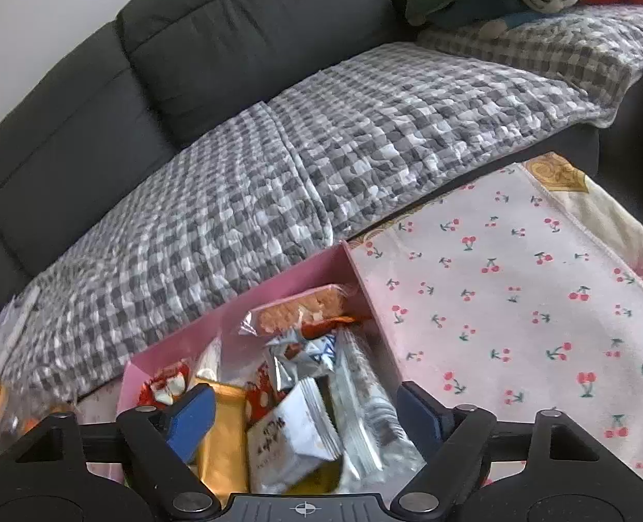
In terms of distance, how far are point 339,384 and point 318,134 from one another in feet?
1.047

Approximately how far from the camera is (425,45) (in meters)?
0.665

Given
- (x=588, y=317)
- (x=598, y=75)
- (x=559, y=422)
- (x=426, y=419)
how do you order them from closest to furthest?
(x=559, y=422) → (x=426, y=419) → (x=588, y=317) → (x=598, y=75)

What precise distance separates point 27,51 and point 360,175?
1.085 meters

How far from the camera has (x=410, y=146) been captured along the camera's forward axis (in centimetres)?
35.8

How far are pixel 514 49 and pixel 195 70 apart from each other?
23.27 inches

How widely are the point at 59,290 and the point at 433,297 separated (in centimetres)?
71.1

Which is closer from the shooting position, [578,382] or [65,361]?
[578,382]

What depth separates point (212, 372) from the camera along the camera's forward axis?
28.8 centimetres

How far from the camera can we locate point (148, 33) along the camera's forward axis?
0.697 metres

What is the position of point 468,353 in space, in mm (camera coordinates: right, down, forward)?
(99, 60, 239)

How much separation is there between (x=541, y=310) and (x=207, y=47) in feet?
2.462

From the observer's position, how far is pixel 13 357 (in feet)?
1.690

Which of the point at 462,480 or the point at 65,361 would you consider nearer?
the point at 462,480

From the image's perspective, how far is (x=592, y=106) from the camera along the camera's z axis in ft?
1.049

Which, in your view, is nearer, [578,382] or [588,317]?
[578,382]

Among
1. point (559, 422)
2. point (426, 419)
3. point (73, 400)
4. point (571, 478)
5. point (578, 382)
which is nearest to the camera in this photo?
point (571, 478)

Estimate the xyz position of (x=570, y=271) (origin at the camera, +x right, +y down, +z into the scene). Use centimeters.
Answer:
(18.1, 0.4, 23.8)

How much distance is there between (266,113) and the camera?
65.2 cm

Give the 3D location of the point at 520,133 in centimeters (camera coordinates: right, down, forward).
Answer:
(19.6, -12.9, 33.0)

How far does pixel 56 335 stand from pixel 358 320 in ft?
1.408

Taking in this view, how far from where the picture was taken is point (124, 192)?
2.556ft

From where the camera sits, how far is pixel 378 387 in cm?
20.4
